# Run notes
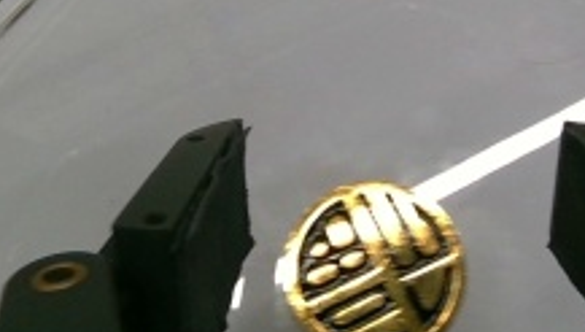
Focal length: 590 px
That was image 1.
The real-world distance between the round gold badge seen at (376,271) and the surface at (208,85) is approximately 7.0 cm.
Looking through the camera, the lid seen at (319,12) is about 17.3 cm away.
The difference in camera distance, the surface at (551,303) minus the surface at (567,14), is -3.1 cm.
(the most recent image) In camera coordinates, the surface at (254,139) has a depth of 15.9 cm.
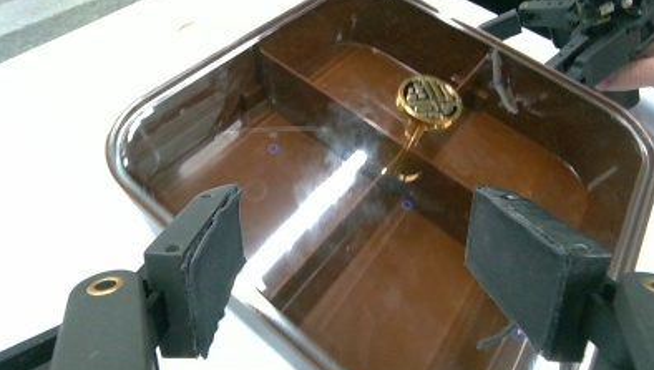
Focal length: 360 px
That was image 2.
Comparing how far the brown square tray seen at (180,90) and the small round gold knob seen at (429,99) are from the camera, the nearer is the small round gold knob.
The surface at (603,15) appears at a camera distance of 25.9 cm.
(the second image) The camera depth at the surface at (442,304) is 21.7 cm.
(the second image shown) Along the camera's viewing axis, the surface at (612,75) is 28.0 cm out.
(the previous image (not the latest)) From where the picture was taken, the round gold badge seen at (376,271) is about 13.9 cm away.
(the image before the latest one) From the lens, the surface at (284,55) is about 16.8 cm away.
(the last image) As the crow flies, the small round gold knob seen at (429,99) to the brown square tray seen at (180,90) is 14.3 cm.
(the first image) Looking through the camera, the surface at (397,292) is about 13.7 cm away.
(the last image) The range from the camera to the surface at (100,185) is 23.5 cm.
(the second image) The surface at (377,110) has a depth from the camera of 29.2 cm.
